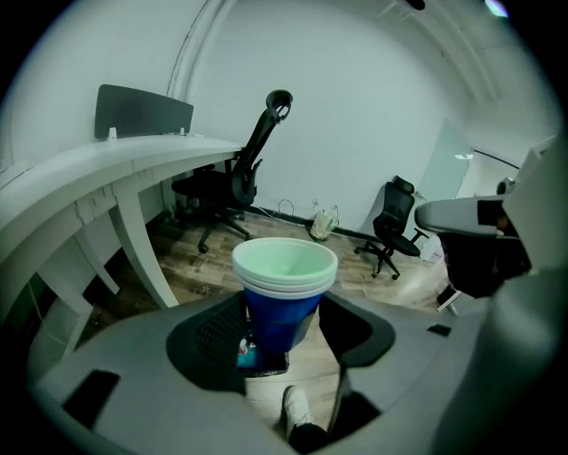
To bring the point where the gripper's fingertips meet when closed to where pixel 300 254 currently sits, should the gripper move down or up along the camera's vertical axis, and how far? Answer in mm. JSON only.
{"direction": "up", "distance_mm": 33}

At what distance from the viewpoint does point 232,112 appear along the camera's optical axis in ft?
3.124

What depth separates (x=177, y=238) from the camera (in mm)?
927

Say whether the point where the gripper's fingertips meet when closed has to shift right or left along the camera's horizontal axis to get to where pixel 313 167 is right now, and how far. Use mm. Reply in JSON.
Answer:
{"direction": "right", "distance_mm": 316}

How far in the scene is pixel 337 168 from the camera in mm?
1370

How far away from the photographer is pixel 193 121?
90.3 cm

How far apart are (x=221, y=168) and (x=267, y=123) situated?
0.823 meters

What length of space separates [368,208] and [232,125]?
1.902 metres

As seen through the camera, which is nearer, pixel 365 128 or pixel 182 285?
pixel 182 285

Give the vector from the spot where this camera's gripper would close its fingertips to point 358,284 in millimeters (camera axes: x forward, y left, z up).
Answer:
(1002, -702, -491)

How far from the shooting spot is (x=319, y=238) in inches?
58.65

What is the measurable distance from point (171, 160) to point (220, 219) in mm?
928

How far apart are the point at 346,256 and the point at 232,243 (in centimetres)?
122.5

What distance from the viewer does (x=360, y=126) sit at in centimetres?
111.8

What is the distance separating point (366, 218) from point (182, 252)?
2.169 m

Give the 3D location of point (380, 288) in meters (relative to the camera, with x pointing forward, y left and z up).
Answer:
(1.139, -0.997, -0.633)

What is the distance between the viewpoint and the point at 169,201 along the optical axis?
96.9 centimetres

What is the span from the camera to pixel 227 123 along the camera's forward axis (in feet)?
3.285

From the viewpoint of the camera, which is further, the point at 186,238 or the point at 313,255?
the point at 186,238

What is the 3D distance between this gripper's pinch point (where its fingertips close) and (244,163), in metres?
0.801

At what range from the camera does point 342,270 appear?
1.218 metres

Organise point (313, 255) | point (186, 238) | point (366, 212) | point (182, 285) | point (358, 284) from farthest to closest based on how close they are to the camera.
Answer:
point (366, 212), point (358, 284), point (186, 238), point (182, 285), point (313, 255)

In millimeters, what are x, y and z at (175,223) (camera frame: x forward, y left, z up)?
(1044, 1001, 34)

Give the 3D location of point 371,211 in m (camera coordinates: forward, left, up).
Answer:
(1.705, -1.248, 0.229)

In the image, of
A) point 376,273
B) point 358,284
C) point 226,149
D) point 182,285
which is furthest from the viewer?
point 376,273

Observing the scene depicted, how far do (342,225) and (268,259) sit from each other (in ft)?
6.214
